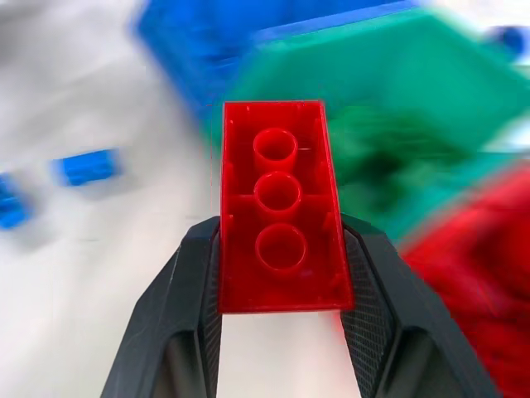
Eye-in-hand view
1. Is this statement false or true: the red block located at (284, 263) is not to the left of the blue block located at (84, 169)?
True.
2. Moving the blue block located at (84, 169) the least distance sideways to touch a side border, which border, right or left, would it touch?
Left.
